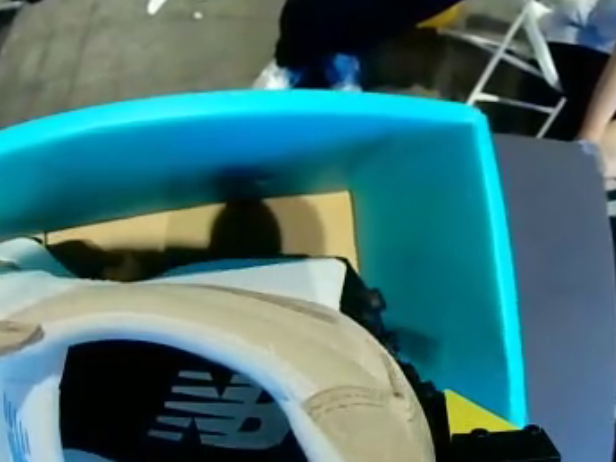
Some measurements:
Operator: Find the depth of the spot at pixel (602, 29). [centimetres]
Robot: Estimated at 62.7 centimetres.
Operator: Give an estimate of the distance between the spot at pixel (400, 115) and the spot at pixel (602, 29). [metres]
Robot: 0.970 metres
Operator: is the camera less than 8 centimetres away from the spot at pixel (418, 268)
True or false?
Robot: false
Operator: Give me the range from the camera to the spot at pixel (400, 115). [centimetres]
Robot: I'd say 11.8 centimetres.
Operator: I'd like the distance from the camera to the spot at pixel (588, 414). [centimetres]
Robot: Roughly 30.1 centimetres.
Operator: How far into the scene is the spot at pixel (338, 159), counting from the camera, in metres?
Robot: It's 0.170 metres away.
